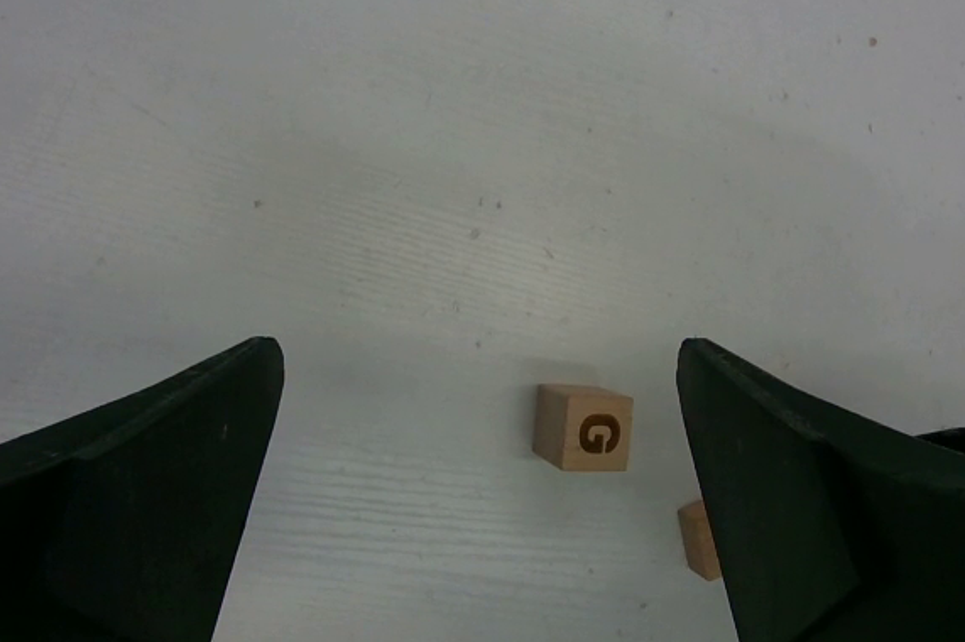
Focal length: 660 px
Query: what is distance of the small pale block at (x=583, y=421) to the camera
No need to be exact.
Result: 26 centimetres.
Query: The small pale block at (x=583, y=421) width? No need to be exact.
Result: 4 centimetres.
